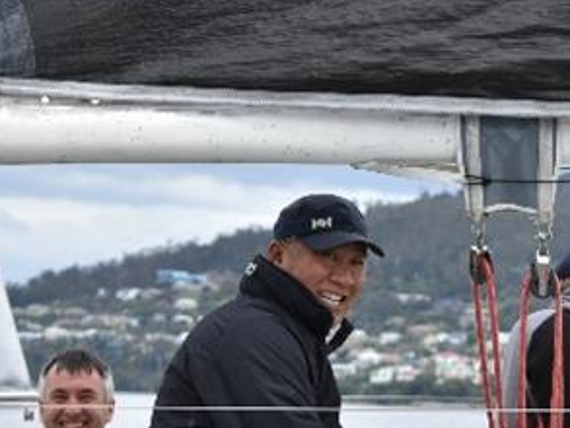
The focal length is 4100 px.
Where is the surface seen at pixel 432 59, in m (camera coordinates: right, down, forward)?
(0.35, -0.37, 9.79)

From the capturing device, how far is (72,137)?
986 cm

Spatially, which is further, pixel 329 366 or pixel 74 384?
pixel 74 384

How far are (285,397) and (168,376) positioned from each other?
1.26 feet

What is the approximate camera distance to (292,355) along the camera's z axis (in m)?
8.32

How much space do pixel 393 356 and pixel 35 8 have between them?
861 centimetres

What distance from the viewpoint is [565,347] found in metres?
9.84

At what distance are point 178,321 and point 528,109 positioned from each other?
37.2 feet

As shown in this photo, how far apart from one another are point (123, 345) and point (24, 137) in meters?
13.1

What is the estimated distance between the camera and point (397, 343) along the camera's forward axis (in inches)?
816

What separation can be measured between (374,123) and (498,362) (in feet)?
2.76

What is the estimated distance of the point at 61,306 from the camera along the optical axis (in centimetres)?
3177

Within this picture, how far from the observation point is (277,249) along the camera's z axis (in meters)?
8.64

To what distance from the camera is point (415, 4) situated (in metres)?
9.86

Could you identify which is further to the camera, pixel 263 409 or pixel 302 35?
pixel 302 35

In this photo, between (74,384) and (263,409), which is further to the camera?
(74,384)

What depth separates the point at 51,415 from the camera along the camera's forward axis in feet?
33.3

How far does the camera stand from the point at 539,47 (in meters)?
9.76

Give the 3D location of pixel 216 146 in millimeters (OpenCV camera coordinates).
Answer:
(-164, -162, 9884)

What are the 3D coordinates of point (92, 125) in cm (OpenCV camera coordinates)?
(-46, -21, 985)

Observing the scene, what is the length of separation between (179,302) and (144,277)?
1052 cm
